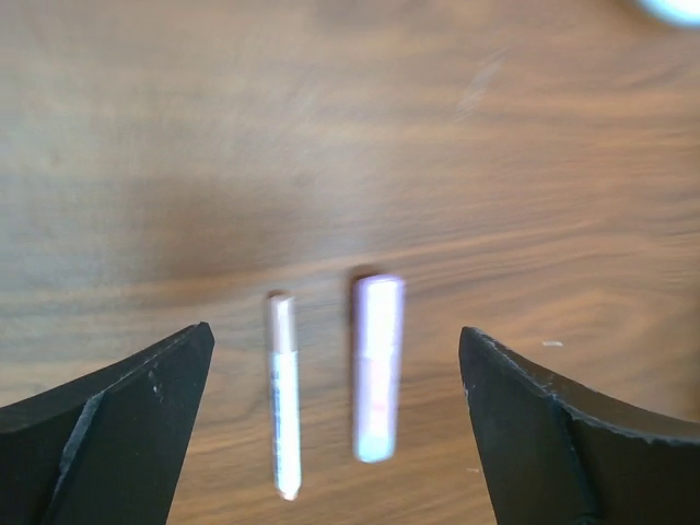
The thin pen @ (284, 394) measures 1.6 cm across.
The straight-line distance between the marker @ (377, 366) and the thin pen @ (284, 394) is 5.5 cm.
